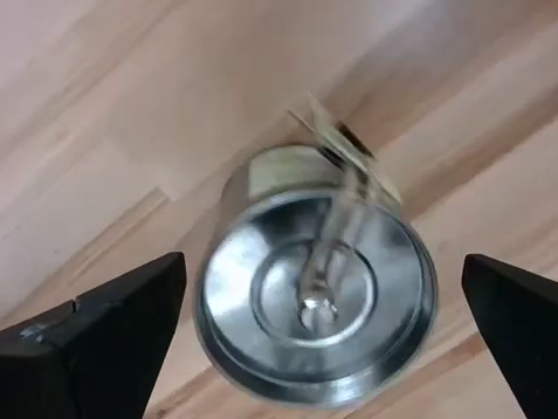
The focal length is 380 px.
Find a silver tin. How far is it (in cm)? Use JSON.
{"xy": [302, 366], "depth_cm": 12.6}
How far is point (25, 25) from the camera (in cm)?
17.0
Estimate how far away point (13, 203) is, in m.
0.196
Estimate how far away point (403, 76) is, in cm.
18.8
